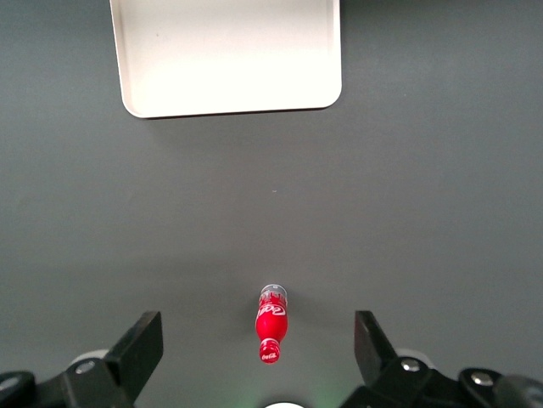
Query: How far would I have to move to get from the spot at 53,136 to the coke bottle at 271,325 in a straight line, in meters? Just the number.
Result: 0.508
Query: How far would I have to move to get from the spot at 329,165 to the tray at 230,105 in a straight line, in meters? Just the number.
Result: 0.205
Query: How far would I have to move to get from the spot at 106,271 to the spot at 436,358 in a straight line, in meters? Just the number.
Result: 0.681
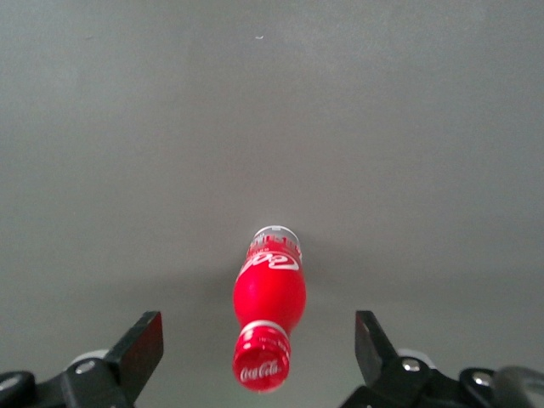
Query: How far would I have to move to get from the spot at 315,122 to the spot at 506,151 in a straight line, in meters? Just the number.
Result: 0.190
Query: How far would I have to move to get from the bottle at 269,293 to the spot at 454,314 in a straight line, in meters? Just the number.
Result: 0.252
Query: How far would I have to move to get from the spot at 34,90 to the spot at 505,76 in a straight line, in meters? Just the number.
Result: 0.450
